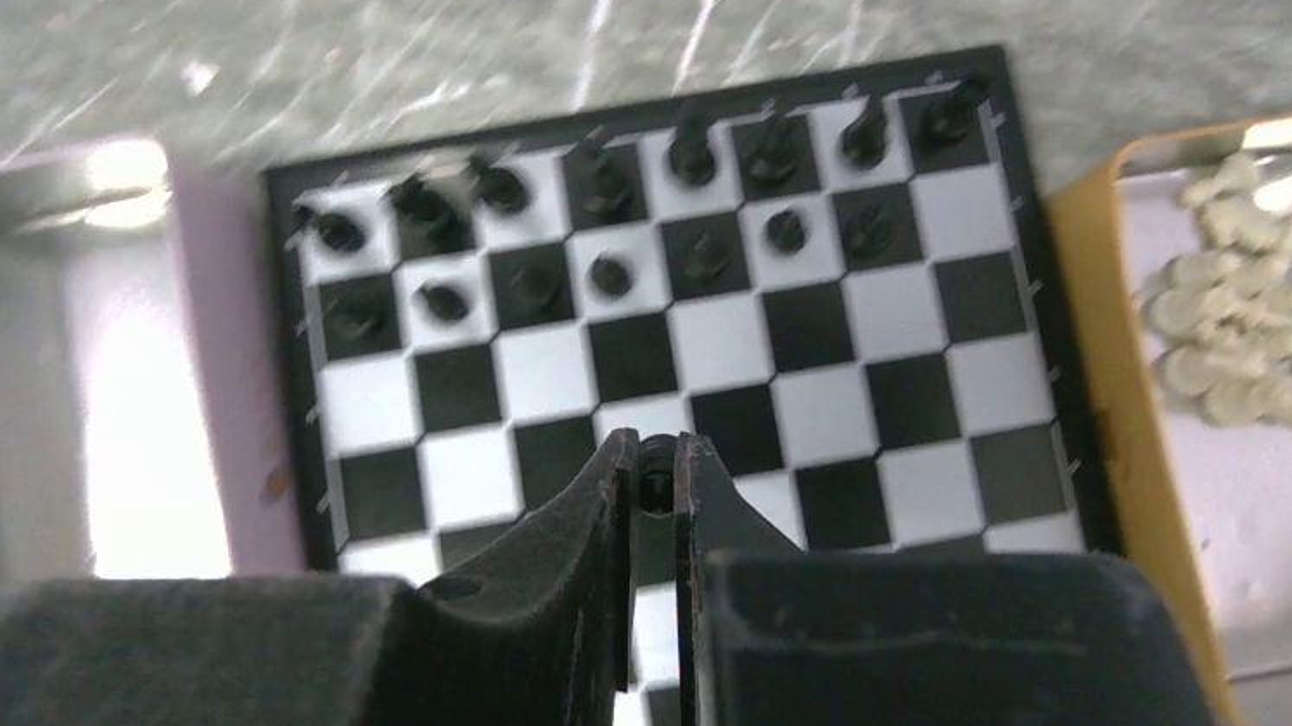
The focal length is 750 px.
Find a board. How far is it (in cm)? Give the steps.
Pixel: (858, 353)
Edges: (292, 418), (1062, 297)
Apparent size = √((1062 − 292)² + (418 − 297)²) = 779 px
Real size ≈ 27.9 cm
Distance = focal length × real size ÷ apparent size = 750 × 27.9 ÷ 779 = 26.9 cm
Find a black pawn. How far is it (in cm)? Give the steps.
Pixel: (863, 137)
Edges: (864, 104), (864, 168)
Apparent size = 168 − 104 = 64 px
Real size ≈ 2.2 cm
Distance = focal length × real size ÷ apparent size = 750 × 2.2 ÷ 64 = 25.8 cm
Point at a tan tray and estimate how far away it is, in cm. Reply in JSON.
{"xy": [1266, 517], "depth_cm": 27.5}
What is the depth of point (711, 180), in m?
0.273
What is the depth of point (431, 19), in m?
0.298
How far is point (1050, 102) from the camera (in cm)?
29.3
